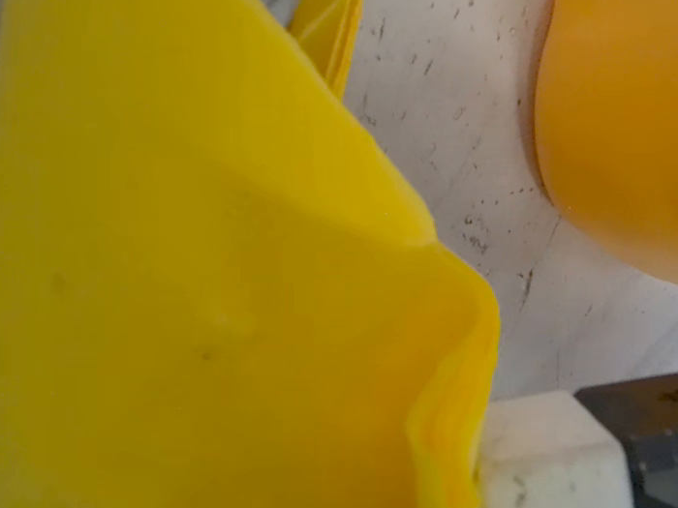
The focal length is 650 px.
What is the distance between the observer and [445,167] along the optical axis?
17.3 cm

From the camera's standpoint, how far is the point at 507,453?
0.087 metres

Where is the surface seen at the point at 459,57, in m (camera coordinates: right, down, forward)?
(0.033, -0.048, 0.170)

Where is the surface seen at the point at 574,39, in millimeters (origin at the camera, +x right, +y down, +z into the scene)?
(68, -57, 178)

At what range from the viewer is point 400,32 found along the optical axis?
0.156 meters

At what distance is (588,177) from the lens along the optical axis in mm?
178

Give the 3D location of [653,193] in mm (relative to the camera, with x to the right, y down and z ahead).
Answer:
(82, -15, 160)

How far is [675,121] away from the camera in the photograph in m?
0.148

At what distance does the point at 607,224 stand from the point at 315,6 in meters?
0.105

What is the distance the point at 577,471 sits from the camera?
0.082 metres

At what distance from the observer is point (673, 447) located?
82mm

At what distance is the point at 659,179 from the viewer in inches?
6.17

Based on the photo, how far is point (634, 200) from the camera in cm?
16.8
